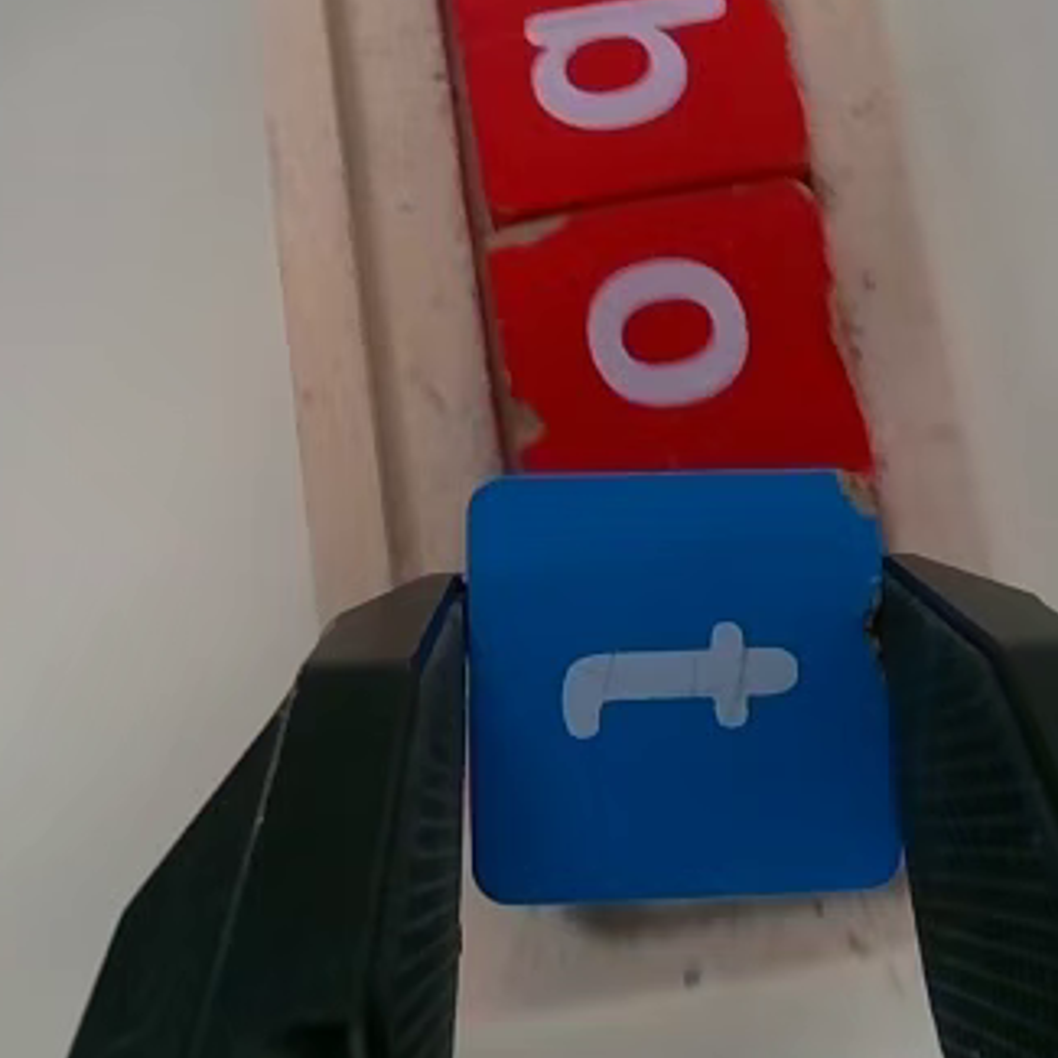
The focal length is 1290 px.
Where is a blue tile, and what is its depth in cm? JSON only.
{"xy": [675, 678], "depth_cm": 9.4}
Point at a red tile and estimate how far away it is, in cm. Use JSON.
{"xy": [616, 27], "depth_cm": 11.5}
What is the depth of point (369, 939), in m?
0.061
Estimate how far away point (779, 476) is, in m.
0.096
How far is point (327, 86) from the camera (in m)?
0.121
